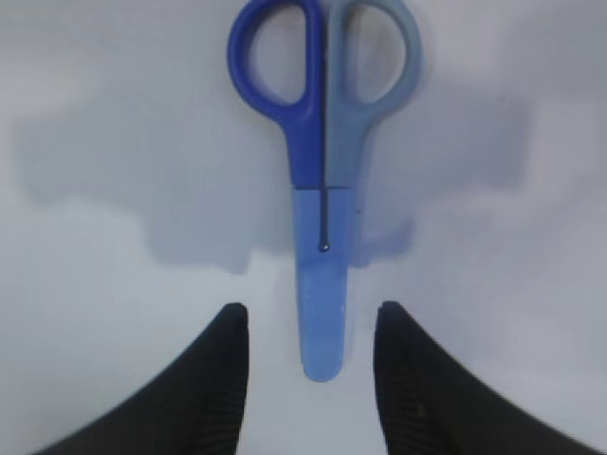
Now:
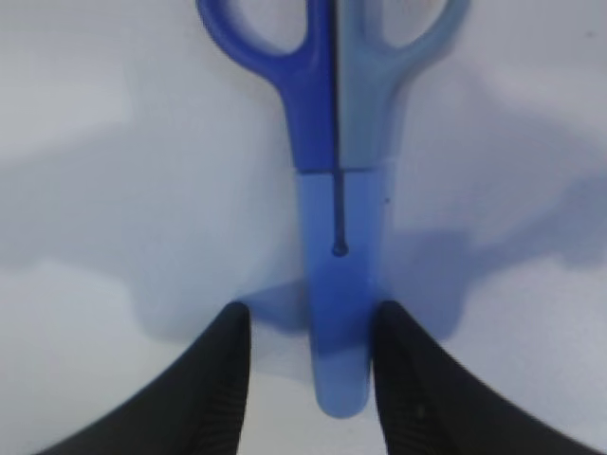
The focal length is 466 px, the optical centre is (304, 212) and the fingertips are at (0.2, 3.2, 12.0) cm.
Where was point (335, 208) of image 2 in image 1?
[321, 213]
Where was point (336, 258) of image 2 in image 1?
[320, 254]
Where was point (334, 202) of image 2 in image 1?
[320, 208]
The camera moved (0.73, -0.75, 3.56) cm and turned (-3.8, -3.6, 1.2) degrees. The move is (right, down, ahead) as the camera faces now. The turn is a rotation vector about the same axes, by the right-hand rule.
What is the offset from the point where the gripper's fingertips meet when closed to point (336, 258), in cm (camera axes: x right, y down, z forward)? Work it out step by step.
Match in image 1: (320, 254)
Lens distortion: small
Without the rotation = (320, 254) rotated by (3.8, 3.6, -1.2) degrees = (350, 222)
Disparity in y = 222 - 258 = -36 px
Pixels from centre = 222 - 212 = 10 px
Depth = (focal length × move down - pixels from centre × move ahead) / disparity = (466 × (-0.75) - 10 × 3.56) / (-36) = (-349.5 - 35.6) / (-36) = -385.1 / (-36) = 10.7 cm
Right of the camera = (x - centre x) × depth / focal length = (336 - 304) × 10.7 / 466 = 0.7 cm
Down from the camera = (y - centre y) × depth / focal length = (258 - 212) × 10.7 / 466 = 1.1 cm
From the fingertips = (right, down, depth) - fingertips = (0.7, 1.1, 10.7) - (0.2, 3.2, 12.0) = (0.5, -2.1, -1.3) cm
Would closing now pinch that exact spot? no
